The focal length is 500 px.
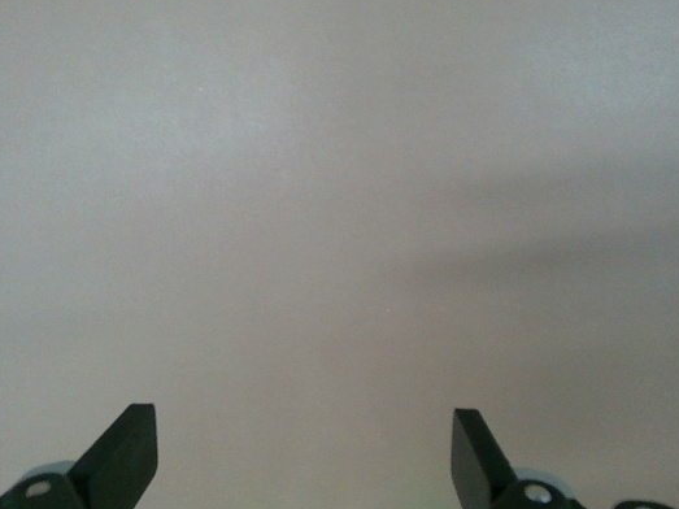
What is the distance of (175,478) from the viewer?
0.683m

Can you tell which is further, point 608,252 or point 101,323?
point 101,323

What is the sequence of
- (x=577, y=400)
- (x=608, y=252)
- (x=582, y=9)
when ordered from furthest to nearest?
(x=577, y=400), (x=608, y=252), (x=582, y=9)

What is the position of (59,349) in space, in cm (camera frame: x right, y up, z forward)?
(-36.5, -12.4, 65.0)

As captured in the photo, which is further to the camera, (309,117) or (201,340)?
(201,340)

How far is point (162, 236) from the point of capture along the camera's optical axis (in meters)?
0.616

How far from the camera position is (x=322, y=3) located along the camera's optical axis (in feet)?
1.825

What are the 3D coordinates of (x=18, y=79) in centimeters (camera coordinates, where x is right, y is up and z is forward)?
(-37.9, 20.6, 58.4)

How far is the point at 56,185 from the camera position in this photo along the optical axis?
60.7 centimetres

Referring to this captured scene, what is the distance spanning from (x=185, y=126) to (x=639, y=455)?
70.6 centimetres

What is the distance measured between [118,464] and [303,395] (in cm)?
54.2

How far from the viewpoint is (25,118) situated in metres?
0.592

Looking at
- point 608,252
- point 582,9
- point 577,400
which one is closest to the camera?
point 582,9

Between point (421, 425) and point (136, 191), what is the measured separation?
463 mm

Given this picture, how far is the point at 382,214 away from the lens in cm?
60.2

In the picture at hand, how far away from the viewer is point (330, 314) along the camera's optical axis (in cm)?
62.9

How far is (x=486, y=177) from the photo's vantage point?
0.589 meters

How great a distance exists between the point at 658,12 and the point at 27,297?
0.821 meters

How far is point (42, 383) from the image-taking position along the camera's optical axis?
2.168 ft

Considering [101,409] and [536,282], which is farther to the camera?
[101,409]

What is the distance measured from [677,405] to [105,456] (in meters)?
0.723

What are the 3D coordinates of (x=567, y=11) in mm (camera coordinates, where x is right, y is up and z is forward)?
(253, 269, 549)

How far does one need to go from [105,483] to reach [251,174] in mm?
504
